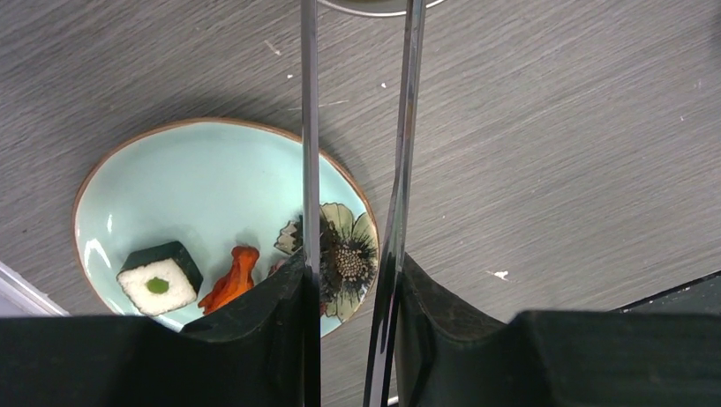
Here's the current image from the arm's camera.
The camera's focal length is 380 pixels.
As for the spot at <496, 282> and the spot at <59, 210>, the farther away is the spot at <496, 282>.
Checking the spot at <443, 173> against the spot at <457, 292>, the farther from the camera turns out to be the spot at <457, 292>.
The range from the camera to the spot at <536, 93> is 10 inches.
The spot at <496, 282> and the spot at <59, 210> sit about 13 inches from each other.
